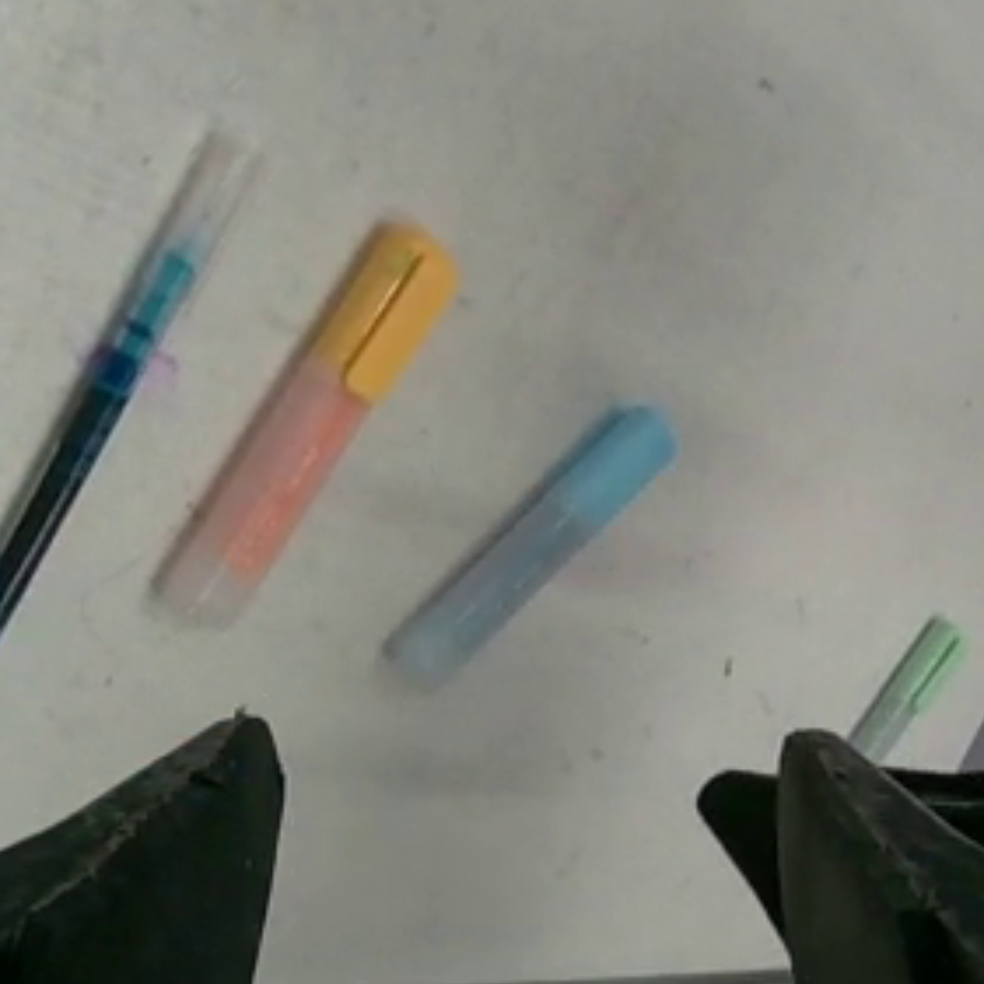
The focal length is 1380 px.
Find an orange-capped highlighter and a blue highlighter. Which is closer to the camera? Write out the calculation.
Orange-capped highlighter: at (400, 288), depth ≈ 35.6 cm
Blue highlighter: at (625, 449), depth ≈ 44.5 cm
Depths: 35.6 < 44.5
Answer: orange-capped highlighter
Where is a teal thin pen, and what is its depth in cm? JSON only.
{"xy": [222, 169], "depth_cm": 32.4}
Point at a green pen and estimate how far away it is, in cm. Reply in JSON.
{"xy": [929, 660], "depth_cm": 68.3}
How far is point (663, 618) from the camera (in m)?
0.525
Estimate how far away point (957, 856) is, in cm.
10.4
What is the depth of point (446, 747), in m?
0.472
